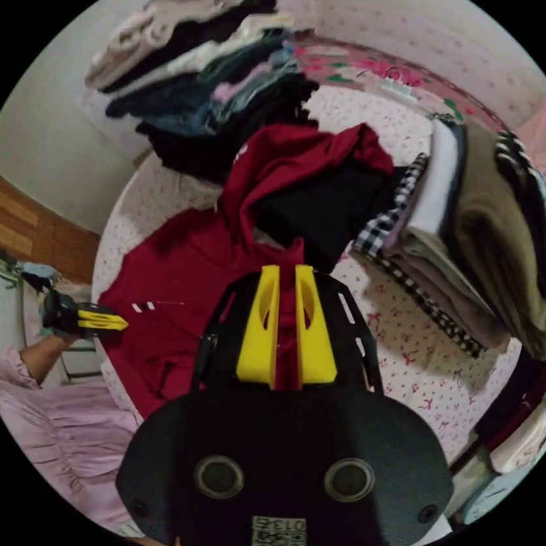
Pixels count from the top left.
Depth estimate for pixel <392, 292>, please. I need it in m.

0.306 metres, roughly.

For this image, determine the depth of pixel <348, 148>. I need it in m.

0.290 metres, roughly.

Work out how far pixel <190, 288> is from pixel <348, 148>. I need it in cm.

Best guess: 44.4 centimetres.

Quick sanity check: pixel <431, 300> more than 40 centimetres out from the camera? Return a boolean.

False

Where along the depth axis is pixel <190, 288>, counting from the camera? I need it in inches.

I'd estimate 15.2 inches.

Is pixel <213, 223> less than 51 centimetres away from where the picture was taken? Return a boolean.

True

